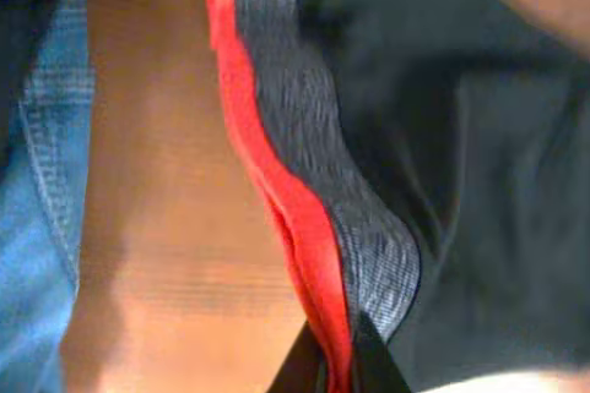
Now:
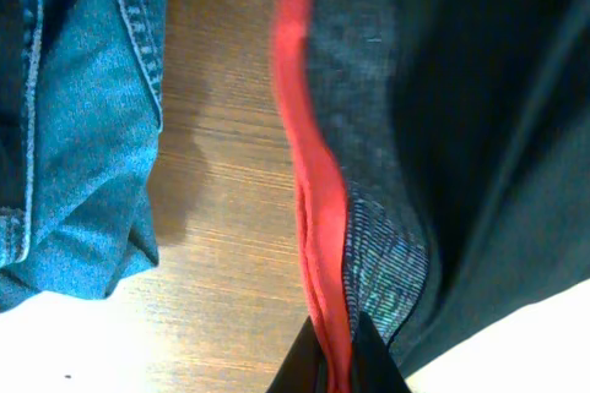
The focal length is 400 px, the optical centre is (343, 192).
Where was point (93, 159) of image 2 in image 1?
[2, 332]
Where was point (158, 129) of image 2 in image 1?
[74, 292]
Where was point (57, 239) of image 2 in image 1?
out of view
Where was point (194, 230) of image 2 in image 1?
[110, 381]
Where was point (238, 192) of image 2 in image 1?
[156, 340]
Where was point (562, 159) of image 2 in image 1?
[448, 280]
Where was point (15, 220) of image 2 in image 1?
out of view
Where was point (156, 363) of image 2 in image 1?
out of view
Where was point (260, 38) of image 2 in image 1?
[176, 199]
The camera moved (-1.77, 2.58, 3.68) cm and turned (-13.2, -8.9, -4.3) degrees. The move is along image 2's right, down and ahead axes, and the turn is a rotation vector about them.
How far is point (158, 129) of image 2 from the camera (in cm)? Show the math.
In image 1: (74, 292)
Lens distortion: small
Without the rotation = (74, 292) rotated by (13.2, 8.9, 4.3) degrees = (159, 178)
Disparity in y = 178 − 129 = 49 px
Pixels from centre = 178 − 192 = -14 px
Depth = (focal length × move down − pixels from centre × move ahead) / disparity = (400 × 2.58 − (-14) × 3.68) / 49 = (1032 − (-51.52)) / 49 = 1083.52 / 49 = 22.1 cm
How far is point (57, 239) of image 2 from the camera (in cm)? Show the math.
In image 1: out of view, so can't triangulate
Estimated depth ≈ 20.3 cm
